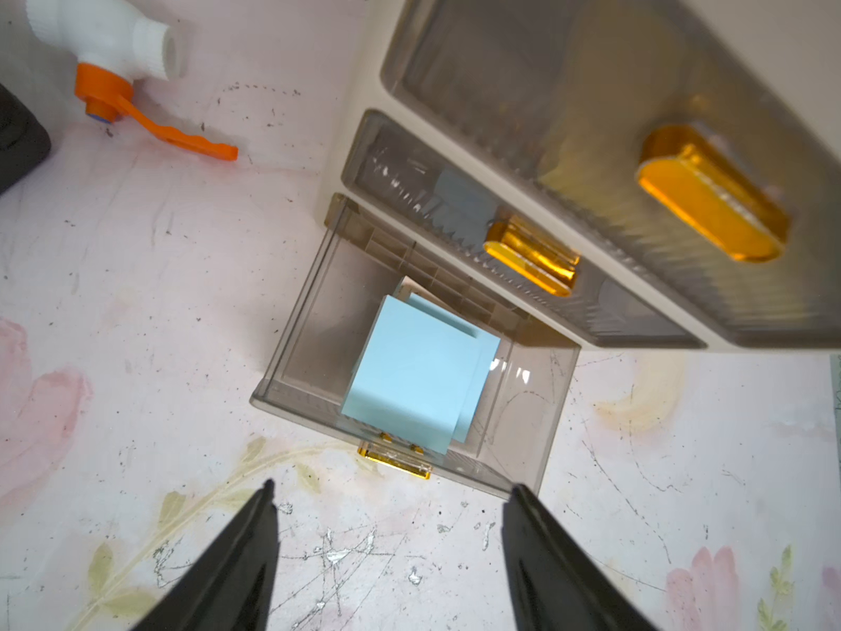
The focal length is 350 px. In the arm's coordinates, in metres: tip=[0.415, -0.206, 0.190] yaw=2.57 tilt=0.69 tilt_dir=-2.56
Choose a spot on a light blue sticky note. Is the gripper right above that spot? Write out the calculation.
Light blue sticky note: at (417, 362)
Where the gripper would land: (316, 418)
Error right in the picture ~ 0.059 m
Error up in the picture ~ 0.036 m
Picture right, in the arm's axes = (cos(yaw), sin(yaw)) = (cos(2.57), sin(2.57)) = (-0.841, 0.541)
Picture up, in the arm's axes = (-sin(yaw), cos(yaw)) = (-0.541, -0.841)
Move = error right * picture right + error up * picture up = 0.059 * (-0.841, 0.541) + 0.036 * (-0.541, -0.841) = (-0.069, 0.002) m
Target = tip + move = (0.415, -0.206) + (-0.069, 0.002) = (0.346, -0.204) m
Distance to move = sqrt((-0.069)**2 + 0.002**2) = 0.069 m
Lined up (within 0.02 m)? 0.069 >= 0.02, so no
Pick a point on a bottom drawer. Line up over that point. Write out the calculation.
Bottom drawer: at (365, 259)
Where the gripper would land: (316, 418)
Error right in the picture ~ 0.033 m
Error up in the picture ~ 0.113 m
Picture right, in the arm's axes = (cos(yaw), sin(yaw)) = (cos(2.57), sin(2.57)) = (-0.841, 0.541)
Picture up, in the arm's axes = (-sin(yaw), cos(yaw)) = (-0.541, -0.841)
Move = error right * picture right + error up * picture up = 0.033 * (-0.841, 0.541) + 0.113 * (-0.541, -0.841) = (-0.089, -0.077) m
Target = tip + move = (0.415, -0.206) + (-0.089, -0.077) = (0.326, -0.283) m
Distance to move = sqrt((-0.089)**2 + (-0.077)**2) = 0.118 m
Lined up already (within 0.02 m)? 0.118 >= 0.02, so no
